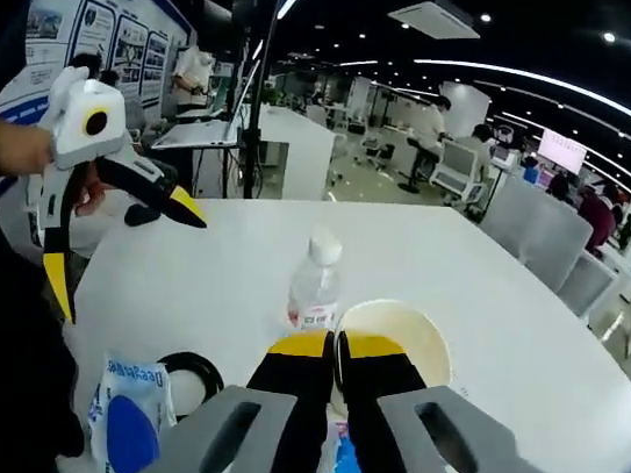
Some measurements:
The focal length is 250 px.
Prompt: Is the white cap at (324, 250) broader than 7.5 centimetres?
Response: No.

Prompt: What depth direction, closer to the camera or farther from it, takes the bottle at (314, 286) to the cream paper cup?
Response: Closer.

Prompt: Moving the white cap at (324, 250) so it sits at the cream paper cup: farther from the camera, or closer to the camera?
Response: Closer.

